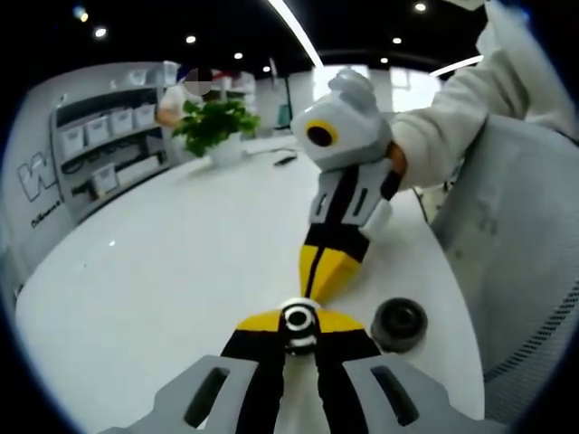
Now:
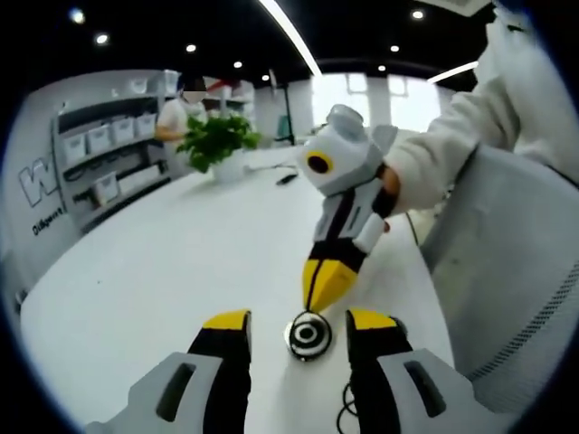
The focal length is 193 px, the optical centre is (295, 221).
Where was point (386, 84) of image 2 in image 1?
[389, 76]
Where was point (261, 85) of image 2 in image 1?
[261, 76]
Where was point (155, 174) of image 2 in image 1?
[154, 165]
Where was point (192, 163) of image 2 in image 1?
[188, 147]
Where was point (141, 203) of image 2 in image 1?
[137, 191]
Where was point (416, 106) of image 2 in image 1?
[419, 98]
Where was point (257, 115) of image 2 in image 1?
[258, 105]
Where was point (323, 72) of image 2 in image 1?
[324, 64]
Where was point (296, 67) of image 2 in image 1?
[297, 58]
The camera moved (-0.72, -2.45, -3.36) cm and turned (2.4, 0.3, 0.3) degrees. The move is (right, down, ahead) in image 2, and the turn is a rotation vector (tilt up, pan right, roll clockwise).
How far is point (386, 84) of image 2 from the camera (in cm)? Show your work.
Match in image 1: (389, 76)
Lens distortion: too large to triangulate
Depth by eye ≈ 368.2 cm
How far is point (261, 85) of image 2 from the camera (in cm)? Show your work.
Match in image 1: (261, 76)
Lens distortion: too large to triangulate
Depth by eye ≈ 428.5 cm
